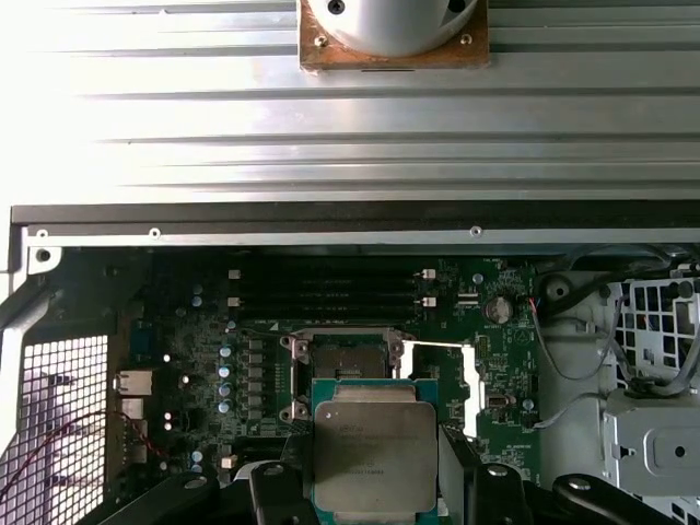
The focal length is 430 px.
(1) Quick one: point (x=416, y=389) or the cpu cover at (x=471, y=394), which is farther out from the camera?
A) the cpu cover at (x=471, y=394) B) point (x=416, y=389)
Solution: A
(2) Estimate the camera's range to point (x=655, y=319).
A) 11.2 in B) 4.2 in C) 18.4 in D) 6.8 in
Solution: A
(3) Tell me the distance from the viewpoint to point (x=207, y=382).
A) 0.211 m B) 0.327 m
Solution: B
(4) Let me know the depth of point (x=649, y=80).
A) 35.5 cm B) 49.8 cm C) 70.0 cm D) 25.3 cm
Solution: A
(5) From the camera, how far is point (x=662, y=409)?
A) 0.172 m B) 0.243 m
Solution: B
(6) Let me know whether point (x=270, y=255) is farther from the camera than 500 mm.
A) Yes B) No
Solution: B
